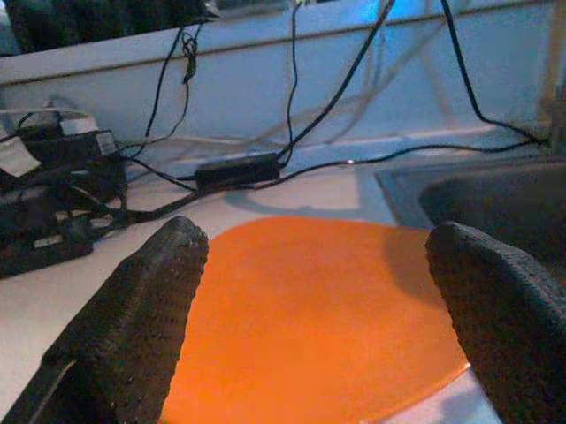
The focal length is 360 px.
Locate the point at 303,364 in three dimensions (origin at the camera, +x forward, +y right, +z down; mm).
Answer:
(194, 9, 80)

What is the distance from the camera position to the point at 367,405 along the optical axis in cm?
16.4

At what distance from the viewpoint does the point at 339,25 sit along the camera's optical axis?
1.617 ft

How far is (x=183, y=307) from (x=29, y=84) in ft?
2.308

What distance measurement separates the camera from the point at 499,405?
0.228 ft

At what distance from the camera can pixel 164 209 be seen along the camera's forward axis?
469 millimetres

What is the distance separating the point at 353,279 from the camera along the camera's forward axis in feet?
0.869

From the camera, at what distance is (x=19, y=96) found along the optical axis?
1.989 ft

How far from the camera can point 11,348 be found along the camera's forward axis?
263 millimetres

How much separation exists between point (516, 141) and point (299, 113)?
33.3cm

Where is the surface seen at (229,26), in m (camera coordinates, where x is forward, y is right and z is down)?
(0.510, -0.083, -0.279)

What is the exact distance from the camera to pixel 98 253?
39.3 cm

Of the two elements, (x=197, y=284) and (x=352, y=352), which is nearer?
(x=197, y=284)

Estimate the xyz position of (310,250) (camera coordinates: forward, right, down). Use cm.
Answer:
(30.9, 2.1, 2.9)

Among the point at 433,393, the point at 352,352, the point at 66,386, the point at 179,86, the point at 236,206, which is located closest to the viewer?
the point at 66,386

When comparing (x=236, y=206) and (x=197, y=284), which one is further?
(x=236, y=206)

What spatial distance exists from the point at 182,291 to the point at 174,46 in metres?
0.539

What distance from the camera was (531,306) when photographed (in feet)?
0.205

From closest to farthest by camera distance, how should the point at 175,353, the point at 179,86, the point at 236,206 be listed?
1. the point at 175,353
2. the point at 236,206
3. the point at 179,86

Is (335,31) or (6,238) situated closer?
(6,238)

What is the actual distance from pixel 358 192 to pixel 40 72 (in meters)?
0.551

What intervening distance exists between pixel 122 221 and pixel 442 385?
404 millimetres

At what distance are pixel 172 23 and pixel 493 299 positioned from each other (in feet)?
1.950
